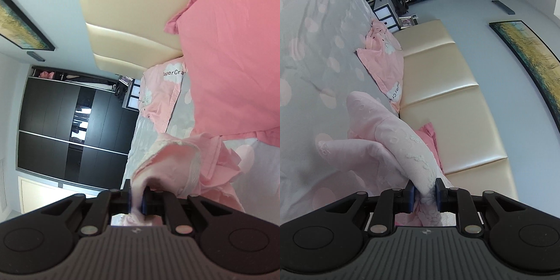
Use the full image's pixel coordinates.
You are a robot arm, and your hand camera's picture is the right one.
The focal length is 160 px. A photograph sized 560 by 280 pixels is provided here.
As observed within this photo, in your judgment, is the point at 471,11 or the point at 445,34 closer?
the point at 445,34

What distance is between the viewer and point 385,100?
0.829 metres

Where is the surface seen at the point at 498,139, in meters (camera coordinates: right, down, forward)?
(0.401, -0.004, 0.755)

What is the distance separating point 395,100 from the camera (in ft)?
2.988

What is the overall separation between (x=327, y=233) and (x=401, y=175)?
0.284ft

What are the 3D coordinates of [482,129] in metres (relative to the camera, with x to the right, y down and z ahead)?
(0.319, -0.056, 0.792)

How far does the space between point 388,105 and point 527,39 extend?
1.296 metres

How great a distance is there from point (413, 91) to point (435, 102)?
0.174 meters

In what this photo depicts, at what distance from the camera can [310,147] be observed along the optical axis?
0.291 meters

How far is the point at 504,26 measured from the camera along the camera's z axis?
1.074 meters

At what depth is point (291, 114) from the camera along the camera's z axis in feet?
0.829

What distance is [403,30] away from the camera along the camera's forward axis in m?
1.274

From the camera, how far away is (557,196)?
62.6cm

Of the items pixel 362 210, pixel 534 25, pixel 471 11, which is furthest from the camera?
pixel 471 11

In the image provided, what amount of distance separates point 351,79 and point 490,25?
54.23 inches

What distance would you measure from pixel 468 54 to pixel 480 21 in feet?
1.920

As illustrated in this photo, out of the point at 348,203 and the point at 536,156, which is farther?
the point at 536,156

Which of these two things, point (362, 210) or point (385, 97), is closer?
point (362, 210)

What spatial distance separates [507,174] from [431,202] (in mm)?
711

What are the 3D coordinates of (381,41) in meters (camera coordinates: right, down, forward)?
(-0.220, -0.550, 0.770)

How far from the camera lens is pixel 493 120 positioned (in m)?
0.794

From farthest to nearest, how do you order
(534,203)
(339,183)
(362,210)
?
(534,203) > (339,183) > (362,210)

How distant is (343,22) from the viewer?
526 millimetres
